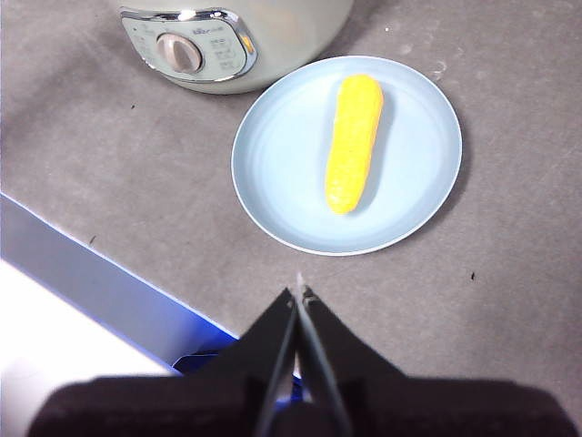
Tell me the distance from the camera to the plate at (272, 155). Measure in centimetres.
Answer:
39.3
Please report the distance between the lens and the spot at (406, 276). Measure in centimetres.
Answer:
32.8
As seen in the photo, which lies farther from the camera: the spot at (299, 231) or the spot at (153, 111)?
Answer:
spot at (153, 111)
Looking at this photo, is the spot at (388, 309) farther from the camera than the spot at (470, 103)?
Answer:
Nope
Tell me how far it is between the spot at (299, 231) and the plate at (272, 155). Measure in centimetres.
Answer:
8.5
What's the spatial distance between the spot at (326, 203) and the spot at (470, 103)? Measure in centimetres.
Answer:
16.3
